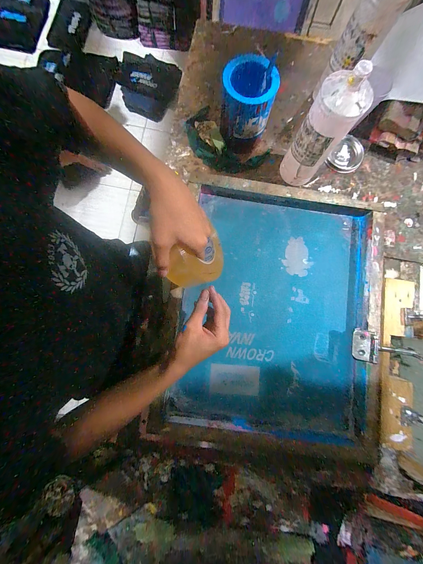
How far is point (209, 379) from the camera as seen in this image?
463 mm

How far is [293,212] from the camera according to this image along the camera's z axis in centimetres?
50.2

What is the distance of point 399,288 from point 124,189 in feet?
4.042

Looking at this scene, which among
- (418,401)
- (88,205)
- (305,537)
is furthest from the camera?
(88,205)

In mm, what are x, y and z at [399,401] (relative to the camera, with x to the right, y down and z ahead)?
(375, 237, 422)

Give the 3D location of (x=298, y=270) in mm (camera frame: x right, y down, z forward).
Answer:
(205, -28, 490)

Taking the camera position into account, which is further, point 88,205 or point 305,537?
point 88,205

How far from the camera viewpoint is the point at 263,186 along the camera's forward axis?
0.473 metres

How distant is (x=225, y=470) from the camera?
17.04 inches

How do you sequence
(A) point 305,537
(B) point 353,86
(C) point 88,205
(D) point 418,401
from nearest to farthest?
1. (B) point 353,86
2. (A) point 305,537
3. (D) point 418,401
4. (C) point 88,205

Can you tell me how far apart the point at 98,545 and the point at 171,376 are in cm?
38.8

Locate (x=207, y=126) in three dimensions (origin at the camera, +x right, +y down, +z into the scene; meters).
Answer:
(-0.011, -0.394, 0.517)

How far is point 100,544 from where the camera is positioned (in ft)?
1.363

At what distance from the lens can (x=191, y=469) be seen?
43.6cm

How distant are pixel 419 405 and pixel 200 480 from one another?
0.540 m

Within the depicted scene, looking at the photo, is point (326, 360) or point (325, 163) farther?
point (325, 163)

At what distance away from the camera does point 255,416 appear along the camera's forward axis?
43.9cm

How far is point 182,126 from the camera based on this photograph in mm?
524

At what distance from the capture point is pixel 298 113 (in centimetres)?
54.1

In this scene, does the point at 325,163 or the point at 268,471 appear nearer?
the point at 268,471

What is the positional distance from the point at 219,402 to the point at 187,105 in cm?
72.8

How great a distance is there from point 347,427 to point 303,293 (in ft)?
0.934

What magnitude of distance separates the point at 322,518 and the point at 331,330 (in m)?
0.368
